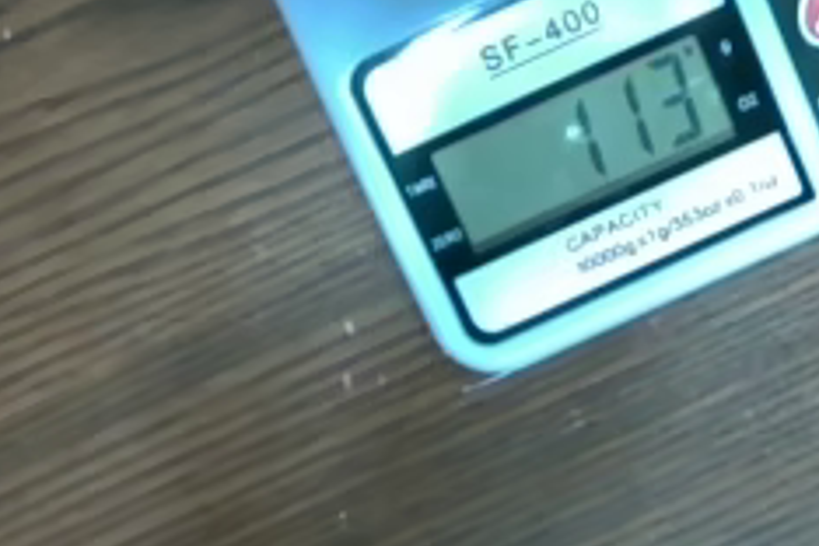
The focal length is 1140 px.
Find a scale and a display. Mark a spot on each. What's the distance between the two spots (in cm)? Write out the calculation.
Scale: pixel (677, 29), depth ≈ 20.3 cm
Display: pixel (593, 138), depth ≈ 20.5 cm
Difference across the image ≈ 2.4 cm
Depth difference = 20.5 - 20.3 = 0.2 cm
Total distance = sqrt(difference across the image^2 + depth difference^2) = sqrt(2.4^2 + 0.2^2) = 2.4 cm
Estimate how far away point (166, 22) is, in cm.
22.1
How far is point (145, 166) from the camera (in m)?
0.223
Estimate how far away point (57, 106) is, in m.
0.222
